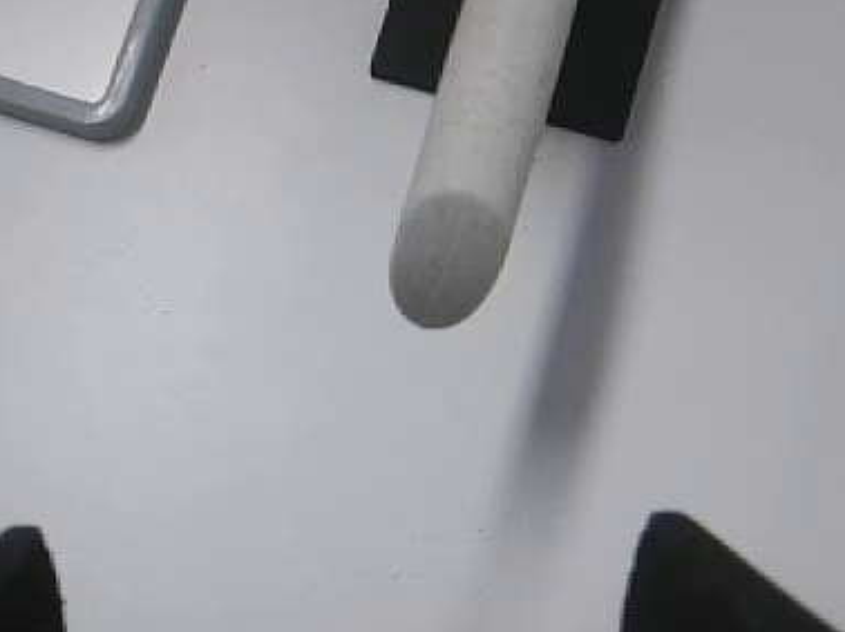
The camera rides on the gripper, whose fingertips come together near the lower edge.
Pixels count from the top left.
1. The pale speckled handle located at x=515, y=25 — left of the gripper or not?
no
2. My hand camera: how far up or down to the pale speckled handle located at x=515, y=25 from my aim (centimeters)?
Around 5.2 centimeters up, I think.
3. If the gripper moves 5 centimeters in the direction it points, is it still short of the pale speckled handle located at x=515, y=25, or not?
yes
